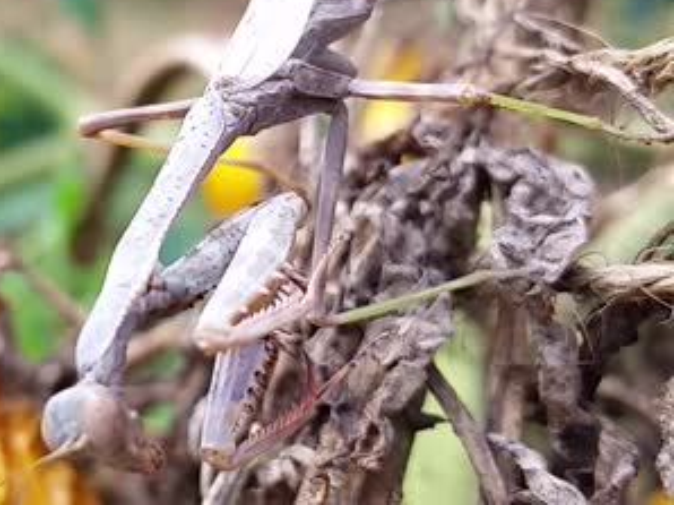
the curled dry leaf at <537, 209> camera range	210 millimeters
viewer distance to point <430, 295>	208 millimeters
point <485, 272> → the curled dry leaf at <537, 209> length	7 millimeters
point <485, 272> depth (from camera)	208 millimeters
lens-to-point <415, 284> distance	212 millimeters
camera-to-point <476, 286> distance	210 millimeters
